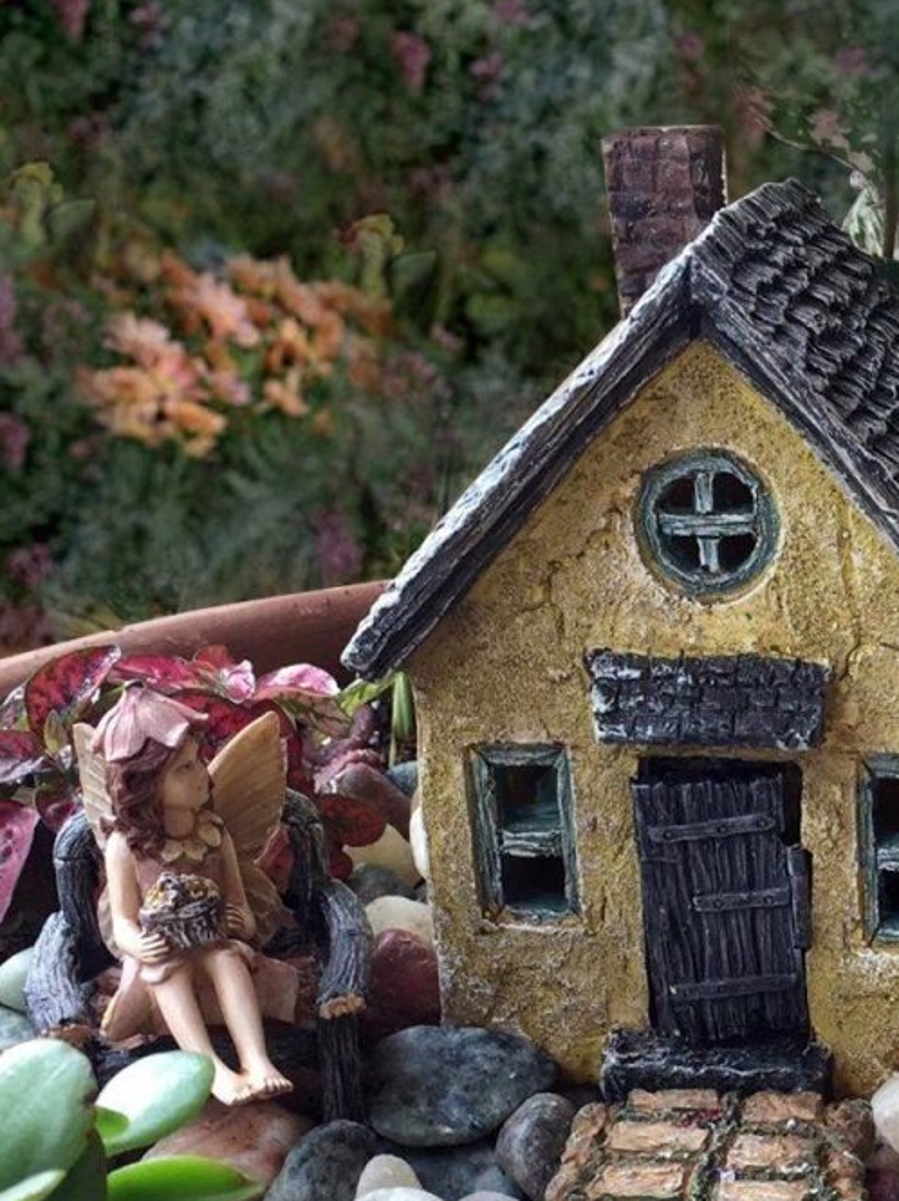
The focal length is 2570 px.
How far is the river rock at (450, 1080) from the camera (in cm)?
47.4
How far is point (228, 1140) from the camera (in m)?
0.46
